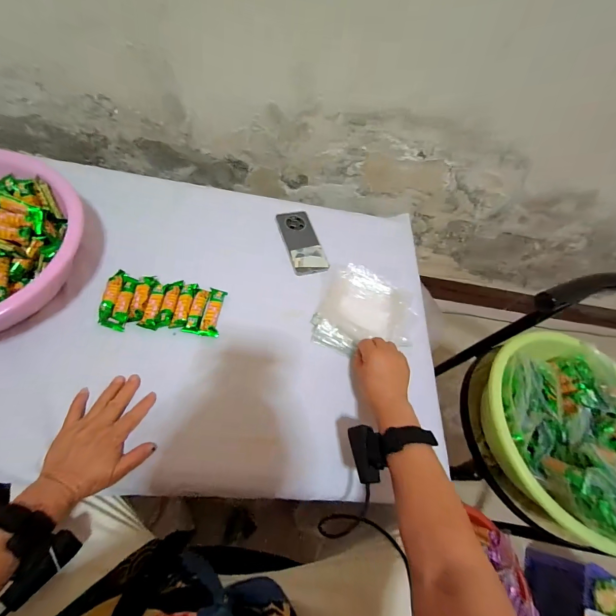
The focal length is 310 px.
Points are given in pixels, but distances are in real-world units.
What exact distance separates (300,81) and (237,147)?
0.21 metres

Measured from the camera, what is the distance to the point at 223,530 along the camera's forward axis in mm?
694

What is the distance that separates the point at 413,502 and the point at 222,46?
82.8 centimetres

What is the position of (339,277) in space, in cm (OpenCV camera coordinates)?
(6.2, -6.1, 61.7)

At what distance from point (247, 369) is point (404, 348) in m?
0.29

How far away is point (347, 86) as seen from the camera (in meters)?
0.68

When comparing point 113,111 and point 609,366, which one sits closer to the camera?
point 609,366

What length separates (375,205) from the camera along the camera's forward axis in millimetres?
878

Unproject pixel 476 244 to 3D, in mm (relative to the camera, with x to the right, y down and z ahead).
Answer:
(535, -202, 1000)

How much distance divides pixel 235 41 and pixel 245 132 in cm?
17.6

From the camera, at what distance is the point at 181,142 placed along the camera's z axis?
0.74 meters

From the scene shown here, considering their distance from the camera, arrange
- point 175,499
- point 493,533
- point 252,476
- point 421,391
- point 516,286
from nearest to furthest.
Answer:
point 252,476
point 421,391
point 175,499
point 493,533
point 516,286

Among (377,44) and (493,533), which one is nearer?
(377,44)

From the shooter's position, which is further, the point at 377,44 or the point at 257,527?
the point at 257,527

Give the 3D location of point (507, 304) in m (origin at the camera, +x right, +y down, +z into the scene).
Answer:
(0.574, -0.008, 0.914)

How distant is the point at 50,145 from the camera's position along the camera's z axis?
79.8 cm

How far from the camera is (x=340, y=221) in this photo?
0.72m

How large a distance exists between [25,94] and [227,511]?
1070 millimetres

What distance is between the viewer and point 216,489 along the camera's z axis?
441 mm

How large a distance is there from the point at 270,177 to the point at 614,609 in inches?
50.82

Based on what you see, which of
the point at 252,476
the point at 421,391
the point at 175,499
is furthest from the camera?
the point at 175,499

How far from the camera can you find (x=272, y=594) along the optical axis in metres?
0.38

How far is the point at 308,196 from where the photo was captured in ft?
2.91
